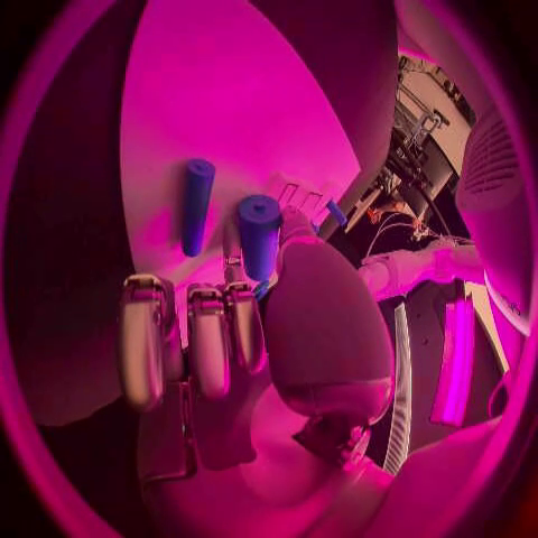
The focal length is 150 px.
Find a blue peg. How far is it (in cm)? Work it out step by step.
Position in the image: (197, 204)
Edge pixels: (192, 257), (200, 159)
Span in the image = √((200 − 192)² + (257 − 159)²) = 98 px
True span ≈ 5.3 cm
Distance from the camera = focal length × true span / span in the image = 150 × 5.3 / 98 = 8.1 cm
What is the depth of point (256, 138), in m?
0.083
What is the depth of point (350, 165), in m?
0.218
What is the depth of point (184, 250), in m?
0.096
